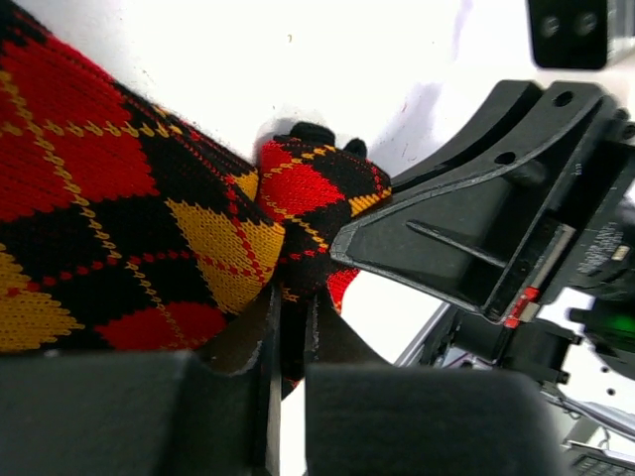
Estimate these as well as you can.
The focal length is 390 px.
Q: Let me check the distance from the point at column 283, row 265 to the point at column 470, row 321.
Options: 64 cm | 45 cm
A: 45 cm
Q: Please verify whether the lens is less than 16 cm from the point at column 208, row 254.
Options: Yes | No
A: Yes
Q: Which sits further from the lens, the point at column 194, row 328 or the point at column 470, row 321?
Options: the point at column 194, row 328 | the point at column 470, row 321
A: the point at column 470, row 321
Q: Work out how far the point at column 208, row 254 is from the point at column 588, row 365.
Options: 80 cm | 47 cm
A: 47 cm
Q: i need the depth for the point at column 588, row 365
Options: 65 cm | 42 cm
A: 42 cm
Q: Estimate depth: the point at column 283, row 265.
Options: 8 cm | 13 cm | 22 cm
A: 13 cm
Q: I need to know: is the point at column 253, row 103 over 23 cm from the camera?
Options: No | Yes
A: No
